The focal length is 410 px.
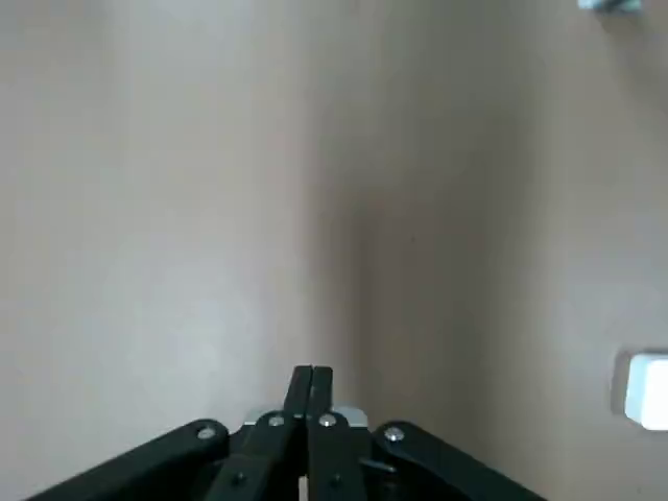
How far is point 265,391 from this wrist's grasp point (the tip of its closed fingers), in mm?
347

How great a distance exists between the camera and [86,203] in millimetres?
443

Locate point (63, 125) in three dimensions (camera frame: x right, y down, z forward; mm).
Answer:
(-295, -141, 434)

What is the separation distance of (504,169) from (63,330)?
54.2cm

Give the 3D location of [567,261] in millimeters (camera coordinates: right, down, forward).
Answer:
(286, 6, 497)

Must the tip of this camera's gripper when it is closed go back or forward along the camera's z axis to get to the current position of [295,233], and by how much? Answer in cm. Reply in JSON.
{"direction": "forward", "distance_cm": 31.0}

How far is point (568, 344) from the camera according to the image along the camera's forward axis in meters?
0.51

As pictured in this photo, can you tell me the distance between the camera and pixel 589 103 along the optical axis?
0.48 m

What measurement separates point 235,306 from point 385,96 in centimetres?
29.6

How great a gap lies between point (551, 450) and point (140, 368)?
51.8 centimetres

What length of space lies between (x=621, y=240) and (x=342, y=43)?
41.5cm

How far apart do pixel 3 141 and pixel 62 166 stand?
2.48 inches

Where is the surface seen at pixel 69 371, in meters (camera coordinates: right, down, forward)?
(-0.302, 0.130, 0.455)

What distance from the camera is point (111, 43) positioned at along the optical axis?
1.419ft

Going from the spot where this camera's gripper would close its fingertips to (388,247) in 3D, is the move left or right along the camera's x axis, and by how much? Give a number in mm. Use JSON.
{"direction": "right", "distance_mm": 70}

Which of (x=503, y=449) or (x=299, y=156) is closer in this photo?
(x=299, y=156)

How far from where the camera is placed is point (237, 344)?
47.0 centimetres

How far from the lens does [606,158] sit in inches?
19.31

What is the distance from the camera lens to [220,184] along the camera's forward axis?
0.45 metres

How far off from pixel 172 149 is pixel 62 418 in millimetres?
330

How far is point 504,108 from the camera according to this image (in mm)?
475

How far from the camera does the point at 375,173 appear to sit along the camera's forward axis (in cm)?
46.9

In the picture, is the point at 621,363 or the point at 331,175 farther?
the point at 621,363

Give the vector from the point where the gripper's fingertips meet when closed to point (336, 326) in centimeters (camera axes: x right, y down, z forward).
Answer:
(0.9, 3.2, 32.2)
